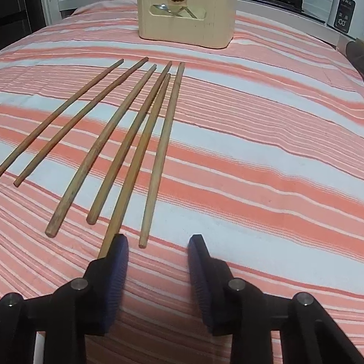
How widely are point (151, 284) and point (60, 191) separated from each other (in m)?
0.09

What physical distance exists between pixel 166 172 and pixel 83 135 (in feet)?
0.27

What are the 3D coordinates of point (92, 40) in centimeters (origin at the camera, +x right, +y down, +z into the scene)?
(-15.7, -26.0, 34.2)

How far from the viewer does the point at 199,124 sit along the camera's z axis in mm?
195

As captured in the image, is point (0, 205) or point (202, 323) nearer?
point (202, 323)

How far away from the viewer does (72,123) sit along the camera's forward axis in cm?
18.7

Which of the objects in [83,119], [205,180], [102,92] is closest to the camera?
[205,180]

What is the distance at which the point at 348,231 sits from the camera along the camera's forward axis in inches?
5.36

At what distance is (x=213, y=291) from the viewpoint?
0.08 metres

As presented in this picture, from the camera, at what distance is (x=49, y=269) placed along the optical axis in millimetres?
109

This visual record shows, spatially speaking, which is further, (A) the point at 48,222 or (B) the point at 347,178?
(B) the point at 347,178

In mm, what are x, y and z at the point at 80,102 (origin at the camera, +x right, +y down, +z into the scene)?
(-103, -83, 210)

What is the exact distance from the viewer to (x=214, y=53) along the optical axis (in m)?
0.31

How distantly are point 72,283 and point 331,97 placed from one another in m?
0.35

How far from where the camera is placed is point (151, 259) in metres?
0.12

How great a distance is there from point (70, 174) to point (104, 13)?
622 millimetres

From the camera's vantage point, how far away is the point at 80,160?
16.1 cm
